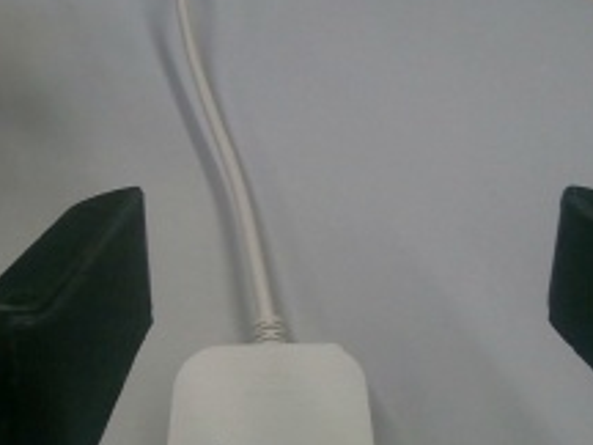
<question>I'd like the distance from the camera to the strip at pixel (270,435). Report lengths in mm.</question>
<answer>200 millimetres.</answer>
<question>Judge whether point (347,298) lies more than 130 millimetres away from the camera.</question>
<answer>yep</answer>
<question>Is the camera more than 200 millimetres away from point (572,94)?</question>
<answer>yep</answer>
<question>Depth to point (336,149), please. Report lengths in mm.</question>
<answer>About 335 millimetres from the camera.</answer>
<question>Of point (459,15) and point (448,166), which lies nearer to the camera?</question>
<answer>The nearer one is point (448,166).</answer>
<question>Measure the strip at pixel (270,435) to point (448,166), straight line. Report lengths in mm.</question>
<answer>About 191 millimetres apart.</answer>
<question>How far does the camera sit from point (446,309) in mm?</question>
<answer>I'd estimate 274 millimetres.</answer>
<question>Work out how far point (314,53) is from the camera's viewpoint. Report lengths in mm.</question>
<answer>It's roughly 392 millimetres from the lens.</answer>
